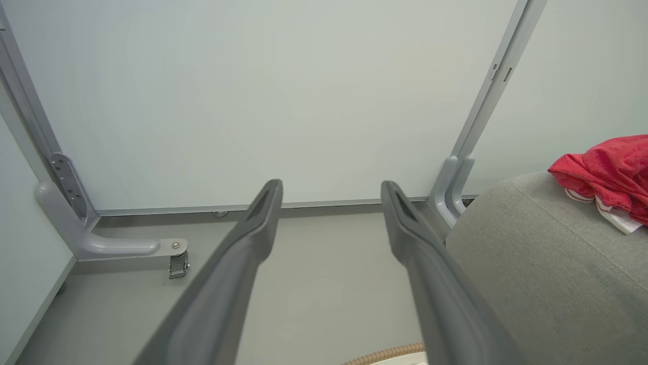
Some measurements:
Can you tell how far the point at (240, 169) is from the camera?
25.7 in
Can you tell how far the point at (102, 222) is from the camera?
25.2 in
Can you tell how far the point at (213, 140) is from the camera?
23.2 in
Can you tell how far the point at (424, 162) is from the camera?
29.7 in
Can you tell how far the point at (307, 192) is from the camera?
29.1 in
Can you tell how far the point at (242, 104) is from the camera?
21.8 in
